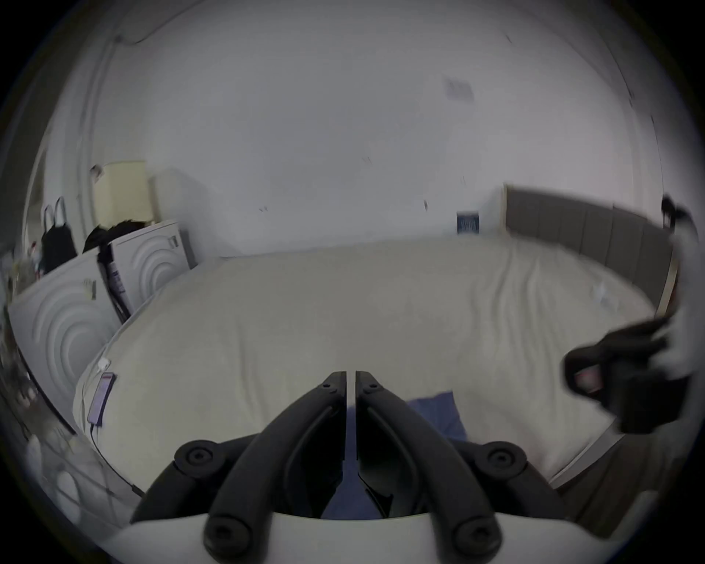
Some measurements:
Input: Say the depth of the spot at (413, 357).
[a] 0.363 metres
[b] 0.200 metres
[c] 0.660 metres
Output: a
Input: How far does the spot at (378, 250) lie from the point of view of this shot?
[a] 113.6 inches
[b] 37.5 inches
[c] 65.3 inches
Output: b
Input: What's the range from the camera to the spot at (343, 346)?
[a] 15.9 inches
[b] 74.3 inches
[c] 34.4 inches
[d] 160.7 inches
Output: a
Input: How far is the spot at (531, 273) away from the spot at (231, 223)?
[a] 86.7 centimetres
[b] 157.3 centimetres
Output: b
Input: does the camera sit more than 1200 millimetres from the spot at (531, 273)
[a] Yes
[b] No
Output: b
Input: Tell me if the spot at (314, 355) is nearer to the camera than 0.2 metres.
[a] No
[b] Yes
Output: a
